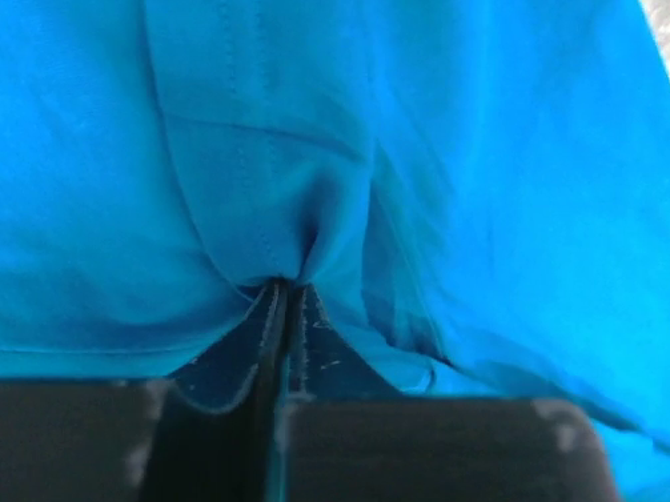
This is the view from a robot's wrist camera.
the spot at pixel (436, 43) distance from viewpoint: 5.0 in.
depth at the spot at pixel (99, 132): 4.8 in.
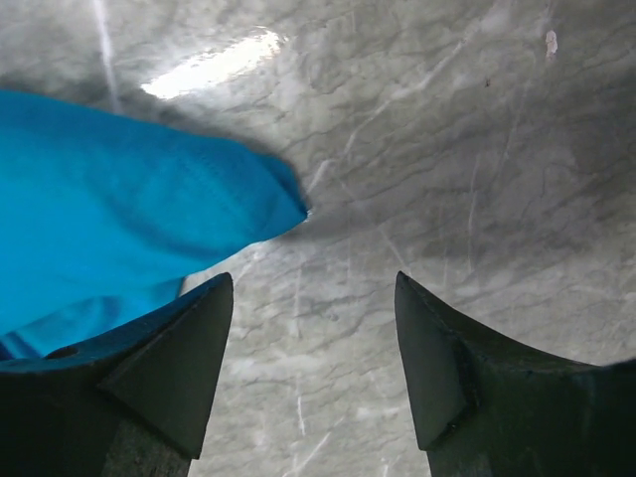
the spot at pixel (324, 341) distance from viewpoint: 7.5 in.
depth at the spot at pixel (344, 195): 6.1 in.
